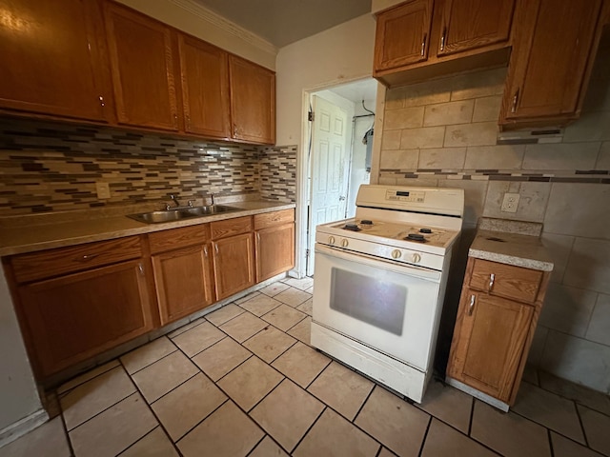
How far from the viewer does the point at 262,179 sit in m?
2.98

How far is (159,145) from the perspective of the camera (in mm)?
2113

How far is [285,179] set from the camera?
9.01 feet

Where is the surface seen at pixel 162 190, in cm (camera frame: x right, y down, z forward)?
(-128, -34, 218)

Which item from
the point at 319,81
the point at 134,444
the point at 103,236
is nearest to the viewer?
the point at 134,444

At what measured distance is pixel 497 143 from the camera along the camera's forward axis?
1.52 meters

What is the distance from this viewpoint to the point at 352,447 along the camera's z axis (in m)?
1.13

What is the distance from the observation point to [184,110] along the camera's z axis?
194 centimetres

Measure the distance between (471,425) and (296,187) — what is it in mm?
2249

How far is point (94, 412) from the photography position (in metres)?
1.27

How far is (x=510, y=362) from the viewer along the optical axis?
1227 millimetres

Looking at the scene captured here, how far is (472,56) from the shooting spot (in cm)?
133

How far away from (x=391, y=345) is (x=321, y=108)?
241cm

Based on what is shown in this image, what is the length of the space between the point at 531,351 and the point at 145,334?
8.75ft

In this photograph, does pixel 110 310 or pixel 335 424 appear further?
pixel 110 310

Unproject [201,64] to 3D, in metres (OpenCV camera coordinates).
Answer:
(-0.85, -1.35, 2.00)

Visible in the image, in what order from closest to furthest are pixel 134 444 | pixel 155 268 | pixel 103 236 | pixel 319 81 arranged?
pixel 134 444
pixel 103 236
pixel 155 268
pixel 319 81

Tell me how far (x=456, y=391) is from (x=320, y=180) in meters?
2.20

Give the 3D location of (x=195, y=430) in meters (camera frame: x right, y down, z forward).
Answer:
(-0.53, 0.99, 1.19)

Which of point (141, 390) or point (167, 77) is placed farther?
point (167, 77)

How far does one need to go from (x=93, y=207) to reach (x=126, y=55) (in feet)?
3.54

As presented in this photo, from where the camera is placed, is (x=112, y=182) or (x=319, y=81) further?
(x=319, y=81)

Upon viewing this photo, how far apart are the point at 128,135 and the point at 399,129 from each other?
6.99 feet
